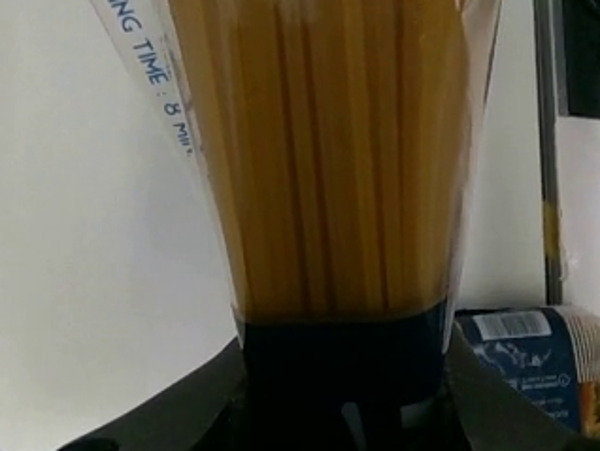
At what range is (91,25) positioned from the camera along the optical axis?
0.442 m

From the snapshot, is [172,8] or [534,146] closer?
[172,8]

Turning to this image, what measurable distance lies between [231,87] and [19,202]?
37.1 centimetres

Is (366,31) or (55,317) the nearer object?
(366,31)

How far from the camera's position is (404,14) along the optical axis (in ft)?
0.237

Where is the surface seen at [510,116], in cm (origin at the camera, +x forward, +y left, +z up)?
(48.2, -14.0, 7.3)

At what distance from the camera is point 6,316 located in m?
0.413

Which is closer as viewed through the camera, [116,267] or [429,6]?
[429,6]

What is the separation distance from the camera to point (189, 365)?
0.426 meters

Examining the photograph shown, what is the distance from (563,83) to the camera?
485 millimetres

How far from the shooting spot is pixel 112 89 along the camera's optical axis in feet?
1.439

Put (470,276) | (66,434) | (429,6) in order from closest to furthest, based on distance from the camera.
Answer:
(429,6) < (66,434) < (470,276)

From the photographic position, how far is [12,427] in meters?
0.405

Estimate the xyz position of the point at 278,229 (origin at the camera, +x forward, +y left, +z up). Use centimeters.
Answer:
(8.5, 0.2, 0.0)

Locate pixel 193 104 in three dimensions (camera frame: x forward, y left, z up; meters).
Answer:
(0.084, 0.012, 0.013)

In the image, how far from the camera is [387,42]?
0.241 feet

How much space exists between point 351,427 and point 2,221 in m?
0.365

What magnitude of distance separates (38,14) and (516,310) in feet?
1.055

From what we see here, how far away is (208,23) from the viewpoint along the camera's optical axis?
0.252 ft

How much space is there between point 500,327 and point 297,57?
1.163 feet

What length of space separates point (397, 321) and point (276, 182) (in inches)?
0.89

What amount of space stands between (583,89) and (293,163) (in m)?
0.456

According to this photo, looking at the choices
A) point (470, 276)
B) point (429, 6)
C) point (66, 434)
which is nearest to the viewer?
point (429, 6)
